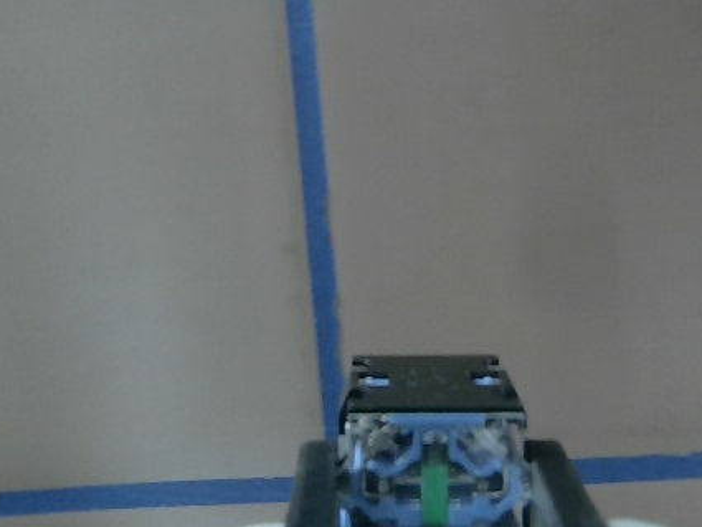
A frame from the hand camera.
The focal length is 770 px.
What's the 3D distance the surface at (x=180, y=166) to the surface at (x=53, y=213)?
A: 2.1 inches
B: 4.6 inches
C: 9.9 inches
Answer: A: 2.1 inches
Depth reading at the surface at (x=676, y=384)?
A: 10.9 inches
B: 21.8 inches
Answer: A: 10.9 inches
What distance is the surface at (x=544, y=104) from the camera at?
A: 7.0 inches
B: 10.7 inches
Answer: B: 10.7 inches
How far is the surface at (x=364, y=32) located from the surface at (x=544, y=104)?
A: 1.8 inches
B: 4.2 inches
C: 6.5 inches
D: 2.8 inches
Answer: D: 2.8 inches
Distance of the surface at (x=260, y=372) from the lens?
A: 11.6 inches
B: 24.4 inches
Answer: A: 11.6 inches
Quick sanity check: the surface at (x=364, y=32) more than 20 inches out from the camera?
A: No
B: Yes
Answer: A: No
